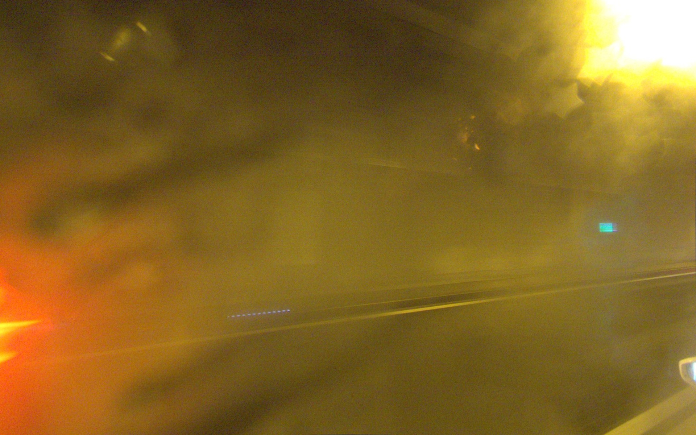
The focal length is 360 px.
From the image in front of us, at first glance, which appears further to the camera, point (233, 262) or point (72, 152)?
point (233, 262)

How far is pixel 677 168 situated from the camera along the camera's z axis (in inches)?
622

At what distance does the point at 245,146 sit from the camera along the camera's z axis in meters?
6.23

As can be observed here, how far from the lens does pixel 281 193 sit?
661 centimetres

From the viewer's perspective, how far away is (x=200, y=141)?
5.85 meters

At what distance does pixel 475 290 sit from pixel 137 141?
7.95 m

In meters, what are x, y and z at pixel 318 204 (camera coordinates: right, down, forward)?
(-0.63, -0.29, 6.99)

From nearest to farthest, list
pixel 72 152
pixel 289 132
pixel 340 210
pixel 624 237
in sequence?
pixel 72 152 → pixel 289 132 → pixel 340 210 → pixel 624 237

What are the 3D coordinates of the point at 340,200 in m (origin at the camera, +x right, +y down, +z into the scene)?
(-0.21, -0.38, 7.26)

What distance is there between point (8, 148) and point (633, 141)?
55.0 feet

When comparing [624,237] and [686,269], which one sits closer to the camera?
[686,269]

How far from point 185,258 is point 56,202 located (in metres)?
1.85

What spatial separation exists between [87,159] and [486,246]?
8.62m

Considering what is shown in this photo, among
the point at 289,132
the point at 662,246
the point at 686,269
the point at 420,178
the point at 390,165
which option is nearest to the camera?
the point at 289,132

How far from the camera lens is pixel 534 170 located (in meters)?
9.48

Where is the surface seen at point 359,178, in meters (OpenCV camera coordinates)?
(0.19, -0.85, 7.52)

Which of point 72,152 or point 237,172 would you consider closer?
point 72,152

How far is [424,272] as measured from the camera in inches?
320

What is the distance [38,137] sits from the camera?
4.86 metres

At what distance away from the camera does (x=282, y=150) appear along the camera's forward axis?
21.6ft

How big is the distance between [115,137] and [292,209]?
2.95 m

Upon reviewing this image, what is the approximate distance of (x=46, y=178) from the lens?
16.0 feet

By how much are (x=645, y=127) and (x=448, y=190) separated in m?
8.91
